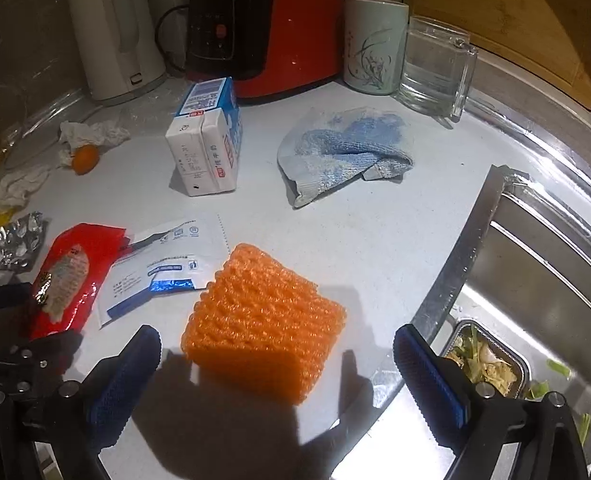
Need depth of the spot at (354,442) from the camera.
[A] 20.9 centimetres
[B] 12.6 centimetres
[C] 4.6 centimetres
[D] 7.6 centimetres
[B] 12.6 centimetres

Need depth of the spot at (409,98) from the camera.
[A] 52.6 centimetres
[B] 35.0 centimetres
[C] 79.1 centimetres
[B] 35.0 centimetres

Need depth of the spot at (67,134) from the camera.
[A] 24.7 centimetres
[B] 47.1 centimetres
[A] 24.7 centimetres

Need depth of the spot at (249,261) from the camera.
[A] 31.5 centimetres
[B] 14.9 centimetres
[B] 14.9 centimetres

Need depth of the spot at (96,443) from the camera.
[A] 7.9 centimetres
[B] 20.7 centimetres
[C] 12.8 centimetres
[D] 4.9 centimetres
[D] 4.9 centimetres

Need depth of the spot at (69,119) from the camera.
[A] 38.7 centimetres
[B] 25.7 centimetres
[A] 38.7 centimetres

